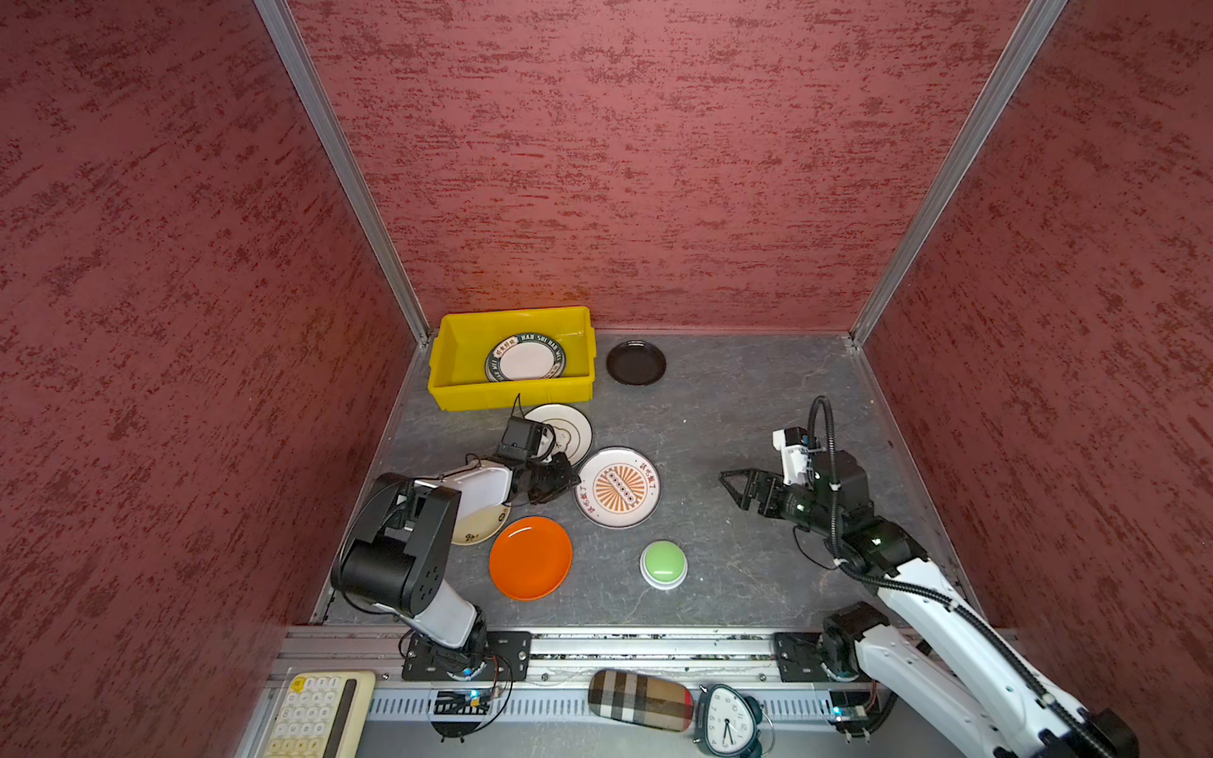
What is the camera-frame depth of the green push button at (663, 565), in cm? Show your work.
Physical size ~ 9.1 cm
Opposite edges: (638, 565), (688, 565)
Size in pixels = 688 - 638 = 50 px
Focal length ~ 460 px
Depth = focal length * physical size / size in pixels = 460 * 9.1 / 50 = 83.7 cm
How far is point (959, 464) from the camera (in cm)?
91.9
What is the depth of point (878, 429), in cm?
106.5
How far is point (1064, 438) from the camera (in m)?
0.700
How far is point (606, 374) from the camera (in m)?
1.152
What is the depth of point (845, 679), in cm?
72.3
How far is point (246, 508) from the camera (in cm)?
68.7
